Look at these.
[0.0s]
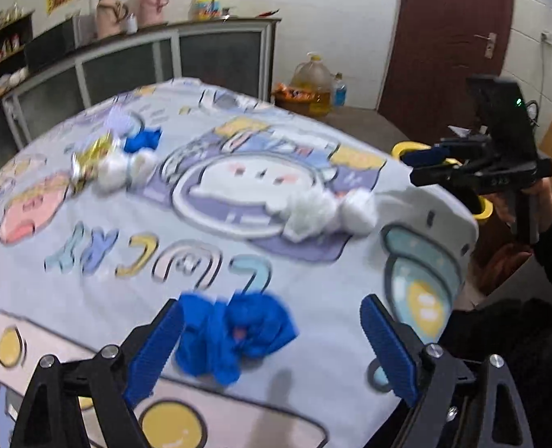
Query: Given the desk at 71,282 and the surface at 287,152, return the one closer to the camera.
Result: desk at 71,282
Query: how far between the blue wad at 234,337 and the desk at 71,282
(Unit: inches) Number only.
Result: 7
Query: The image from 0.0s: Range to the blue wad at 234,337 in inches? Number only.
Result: 5
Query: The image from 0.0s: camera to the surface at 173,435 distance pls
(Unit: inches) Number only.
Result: 4
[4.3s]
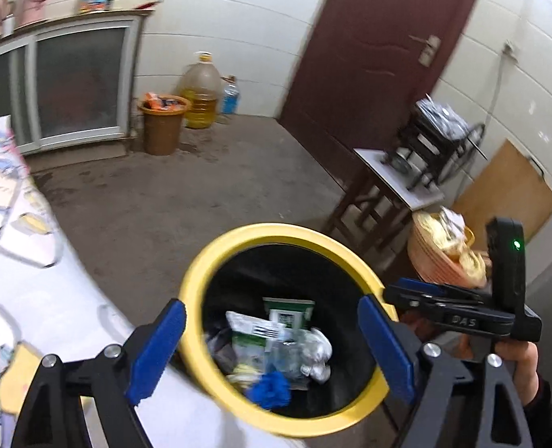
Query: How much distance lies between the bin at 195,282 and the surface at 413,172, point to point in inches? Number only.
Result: 39
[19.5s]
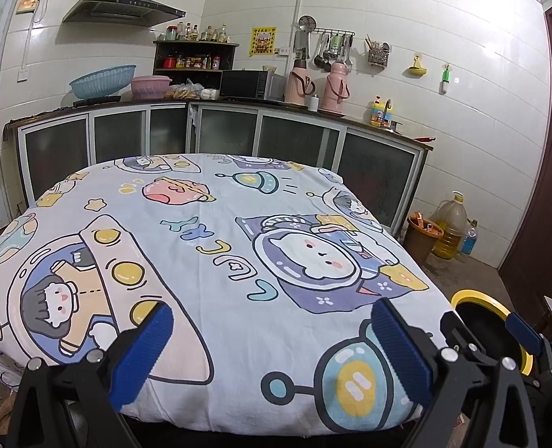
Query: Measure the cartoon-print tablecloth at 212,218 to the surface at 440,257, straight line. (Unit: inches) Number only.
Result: 72
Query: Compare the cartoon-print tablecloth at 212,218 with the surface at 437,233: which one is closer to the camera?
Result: cartoon-print tablecloth at 212,218
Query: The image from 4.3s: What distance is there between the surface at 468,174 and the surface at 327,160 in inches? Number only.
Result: 37
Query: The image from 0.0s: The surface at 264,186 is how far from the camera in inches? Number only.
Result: 11
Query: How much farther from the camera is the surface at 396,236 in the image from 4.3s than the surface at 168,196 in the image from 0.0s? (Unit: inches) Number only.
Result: 34
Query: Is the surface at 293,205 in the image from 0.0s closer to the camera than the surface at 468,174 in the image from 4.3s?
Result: Yes.
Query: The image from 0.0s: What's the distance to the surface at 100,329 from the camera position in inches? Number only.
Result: 6
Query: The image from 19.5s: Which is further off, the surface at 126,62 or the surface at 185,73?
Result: surface at 185,73
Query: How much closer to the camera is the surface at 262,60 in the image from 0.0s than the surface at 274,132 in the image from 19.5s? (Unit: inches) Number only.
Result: 18
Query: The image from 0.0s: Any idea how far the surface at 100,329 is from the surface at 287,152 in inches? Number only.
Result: 12
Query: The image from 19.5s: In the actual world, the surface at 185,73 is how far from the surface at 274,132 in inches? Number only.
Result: 56
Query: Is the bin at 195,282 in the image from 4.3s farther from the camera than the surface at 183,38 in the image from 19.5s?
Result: No.
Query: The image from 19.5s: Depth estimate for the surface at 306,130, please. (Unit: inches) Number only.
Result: 58
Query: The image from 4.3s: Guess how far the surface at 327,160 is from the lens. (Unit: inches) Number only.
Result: 63
